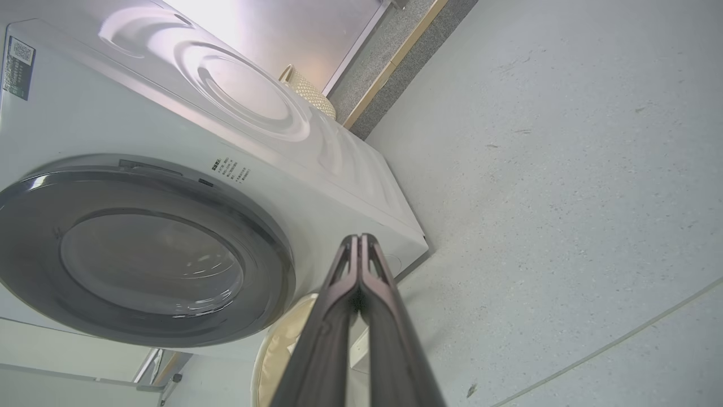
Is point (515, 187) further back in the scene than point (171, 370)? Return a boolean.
False
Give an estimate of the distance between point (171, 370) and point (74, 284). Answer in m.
1.883 meters.
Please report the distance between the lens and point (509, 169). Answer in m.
0.586 meters.
